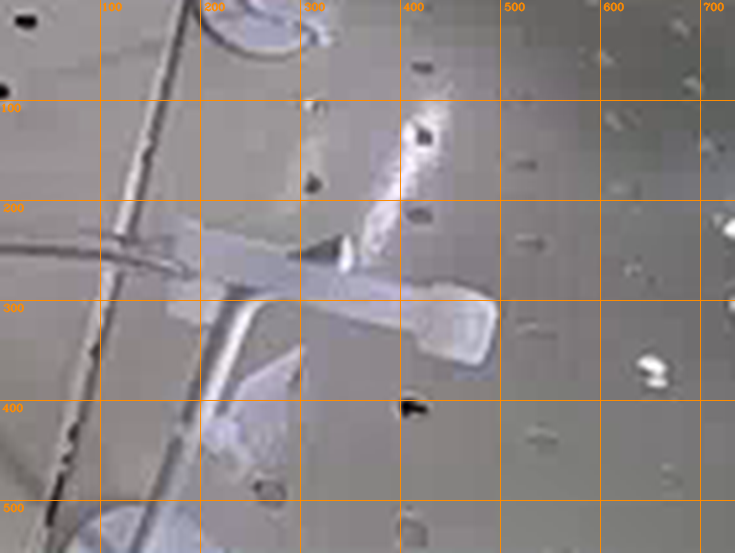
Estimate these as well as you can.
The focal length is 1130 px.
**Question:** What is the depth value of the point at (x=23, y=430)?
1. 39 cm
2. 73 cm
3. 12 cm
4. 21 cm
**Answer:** 4. 21 cm

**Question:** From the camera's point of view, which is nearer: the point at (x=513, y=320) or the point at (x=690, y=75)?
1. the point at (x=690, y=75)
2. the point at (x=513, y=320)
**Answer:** 2. the point at (x=513, y=320)

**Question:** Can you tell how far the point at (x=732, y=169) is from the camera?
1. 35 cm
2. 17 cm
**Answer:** 1. 35 cm

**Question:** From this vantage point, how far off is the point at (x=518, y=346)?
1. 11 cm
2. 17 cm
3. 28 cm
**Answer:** 3. 28 cm

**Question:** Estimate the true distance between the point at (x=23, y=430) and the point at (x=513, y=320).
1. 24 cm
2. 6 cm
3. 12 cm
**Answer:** 3. 12 cm

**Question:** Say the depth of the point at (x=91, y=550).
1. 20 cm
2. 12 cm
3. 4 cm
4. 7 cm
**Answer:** 1. 20 cm

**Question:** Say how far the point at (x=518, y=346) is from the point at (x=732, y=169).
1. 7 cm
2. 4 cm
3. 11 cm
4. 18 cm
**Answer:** 3. 11 cm

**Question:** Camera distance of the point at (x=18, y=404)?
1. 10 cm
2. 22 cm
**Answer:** 2. 22 cm

